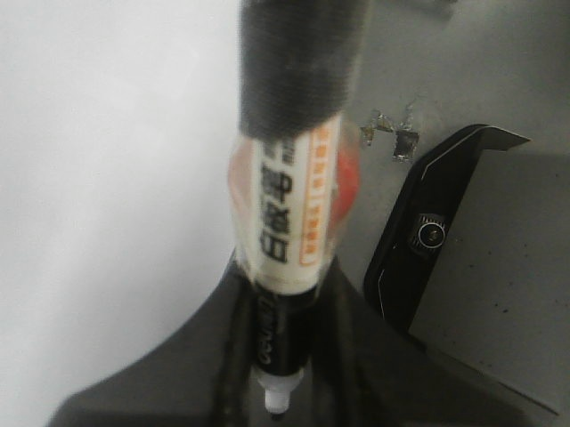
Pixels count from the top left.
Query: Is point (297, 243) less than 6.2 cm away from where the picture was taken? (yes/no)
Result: no
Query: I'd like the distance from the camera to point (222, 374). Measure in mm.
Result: roughly 68 mm
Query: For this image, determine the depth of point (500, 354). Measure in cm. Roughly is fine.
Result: roughly 57 cm
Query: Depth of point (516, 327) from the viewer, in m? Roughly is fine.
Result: roughly 0.57 m
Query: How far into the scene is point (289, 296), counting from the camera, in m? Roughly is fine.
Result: roughly 0.10 m
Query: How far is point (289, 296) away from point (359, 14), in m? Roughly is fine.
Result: roughly 0.06 m
